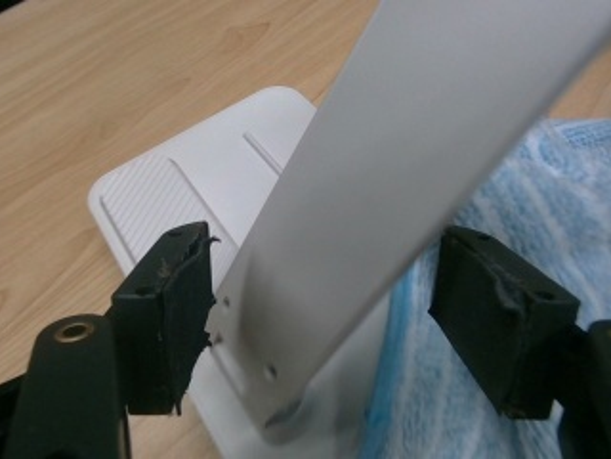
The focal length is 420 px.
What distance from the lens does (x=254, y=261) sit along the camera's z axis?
117 millimetres

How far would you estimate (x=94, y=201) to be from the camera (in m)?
0.196

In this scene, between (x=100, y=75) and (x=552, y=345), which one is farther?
(x=100, y=75)

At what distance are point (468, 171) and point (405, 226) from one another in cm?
1.5

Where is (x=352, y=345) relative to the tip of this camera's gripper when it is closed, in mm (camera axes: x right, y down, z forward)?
(14, 37, 47)

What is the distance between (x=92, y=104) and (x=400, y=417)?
24.3cm

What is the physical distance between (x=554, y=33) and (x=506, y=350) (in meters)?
0.053

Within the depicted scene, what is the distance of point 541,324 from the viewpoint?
0.071 m

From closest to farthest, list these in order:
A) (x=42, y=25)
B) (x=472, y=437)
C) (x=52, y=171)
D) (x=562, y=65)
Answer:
(x=562, y=65), (x=472, y=437), (x=52, y=171), (x=42, y=25)

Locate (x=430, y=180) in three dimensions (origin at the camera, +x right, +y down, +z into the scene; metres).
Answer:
(0.022, -0.009, 0.076)

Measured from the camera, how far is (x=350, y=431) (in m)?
0.147

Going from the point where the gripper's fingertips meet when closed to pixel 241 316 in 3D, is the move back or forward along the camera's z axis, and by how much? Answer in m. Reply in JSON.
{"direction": "forward", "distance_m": 0.021}

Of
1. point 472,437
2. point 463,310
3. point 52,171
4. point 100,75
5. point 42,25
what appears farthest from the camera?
point 42,25

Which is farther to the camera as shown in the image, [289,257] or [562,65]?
[289,257]

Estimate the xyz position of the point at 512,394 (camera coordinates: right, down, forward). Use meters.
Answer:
(0.037, 0.030, 0.076)

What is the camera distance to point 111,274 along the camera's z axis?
0.192 meters

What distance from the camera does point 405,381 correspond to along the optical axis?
0.147 metres

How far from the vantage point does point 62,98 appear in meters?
0.256

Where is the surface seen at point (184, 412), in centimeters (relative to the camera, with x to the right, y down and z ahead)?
(-4.8, 7.2, 16.1)

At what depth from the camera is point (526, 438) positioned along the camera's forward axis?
0.401 feet

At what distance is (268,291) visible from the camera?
12.1 centimetres

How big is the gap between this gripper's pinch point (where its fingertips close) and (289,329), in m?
0.022

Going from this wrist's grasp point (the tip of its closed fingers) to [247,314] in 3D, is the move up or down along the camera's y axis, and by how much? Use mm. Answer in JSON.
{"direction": "down", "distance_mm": 20}

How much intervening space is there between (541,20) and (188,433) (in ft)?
0.541

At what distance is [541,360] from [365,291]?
0.118ft

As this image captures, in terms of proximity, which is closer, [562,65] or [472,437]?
[562,65]

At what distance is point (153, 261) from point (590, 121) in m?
0.197
